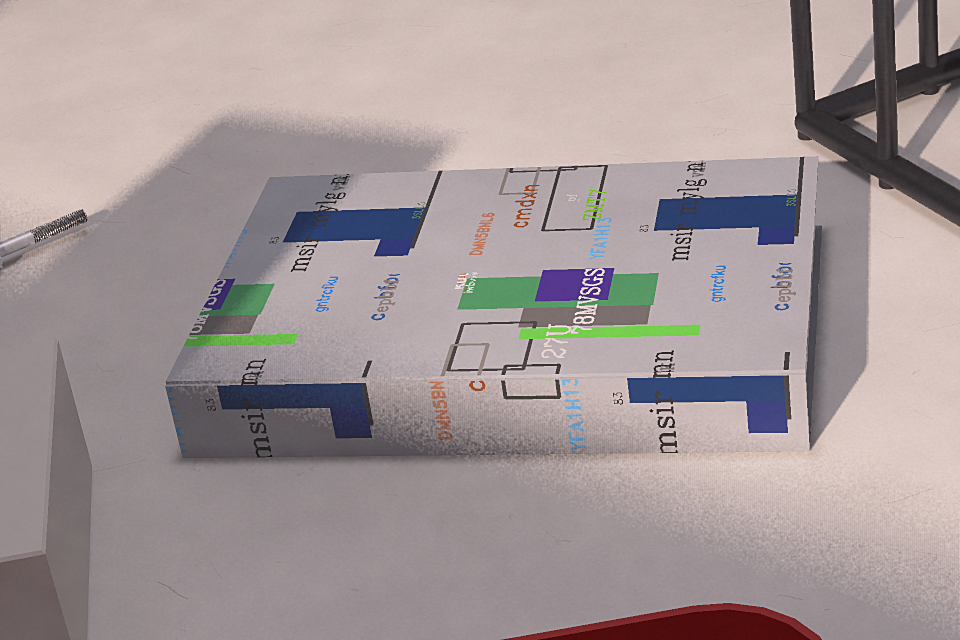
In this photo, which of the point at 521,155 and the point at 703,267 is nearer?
the point at 703,267

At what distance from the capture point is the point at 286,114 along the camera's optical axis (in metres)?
0.79

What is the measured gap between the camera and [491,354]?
583 mm

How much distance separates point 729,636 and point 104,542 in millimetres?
181

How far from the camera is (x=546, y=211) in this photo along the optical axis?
2.125 feet

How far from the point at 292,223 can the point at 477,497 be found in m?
0.13

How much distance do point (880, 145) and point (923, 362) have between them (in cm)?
10.4

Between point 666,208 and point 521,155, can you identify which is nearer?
point 666,208

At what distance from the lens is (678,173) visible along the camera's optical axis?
2.158ft

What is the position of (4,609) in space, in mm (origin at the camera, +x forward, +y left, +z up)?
(506, 112, -68)

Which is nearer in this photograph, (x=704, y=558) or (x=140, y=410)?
(x=704, y=558)

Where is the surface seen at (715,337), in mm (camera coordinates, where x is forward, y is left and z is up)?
(576, -63, -5)

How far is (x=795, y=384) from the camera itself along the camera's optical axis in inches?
21.99

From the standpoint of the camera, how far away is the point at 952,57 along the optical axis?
735 mm

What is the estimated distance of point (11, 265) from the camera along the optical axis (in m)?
0.72

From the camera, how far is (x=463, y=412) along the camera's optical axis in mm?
580

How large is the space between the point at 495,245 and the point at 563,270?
27 mm

